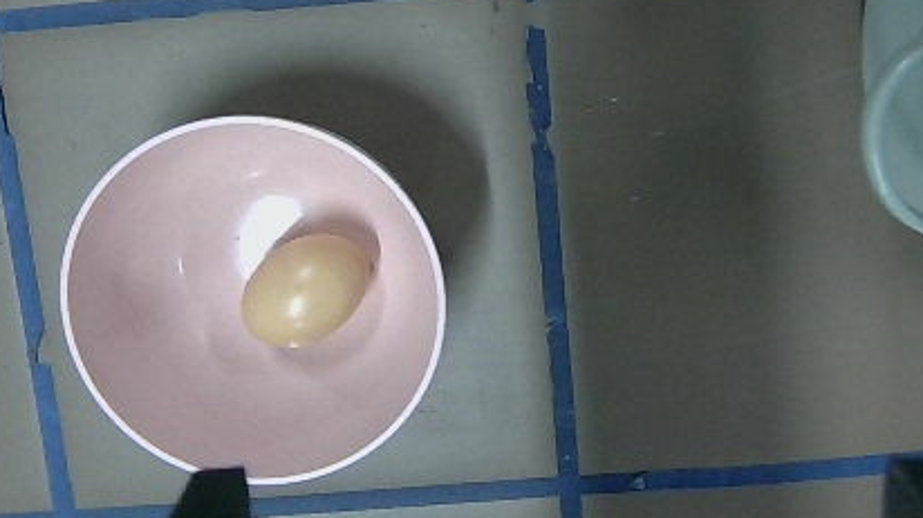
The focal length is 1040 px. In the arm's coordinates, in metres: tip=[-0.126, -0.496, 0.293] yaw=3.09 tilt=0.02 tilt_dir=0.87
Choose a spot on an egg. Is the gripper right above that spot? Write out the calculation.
Egg: at (305, 288)
Spot straight below the gripper: (520, 158)
Offset right in the picture: about -0.091 m
Offset up in the picture: about -0.047 m
Picture right, in the arm's axes = (cos(yaw), sin(yaw)) = (cos(3.09), sin(3.09)) = (-0.999, 0.052)
Picture up, in the arm's axes = (-sin(yaw), cos(yaw)) = (-0.052, -0.999)
Move = offset right * picture right + offset up * picture up = -0.091 * (-0.999, 0.052) + (-0.047) * (-0.052, -0.999) = (0.093, 0.042) m
Goal = tip + move = (-0.126, -0.496) + (0.093, 0.042) = (-0.033, -0.454) m
Distance to move = sqrt(0.093^2 + 0.042^2) = 0.102 m
Lined up (within 0.02 m)? 0.102 >= 0.02, so no
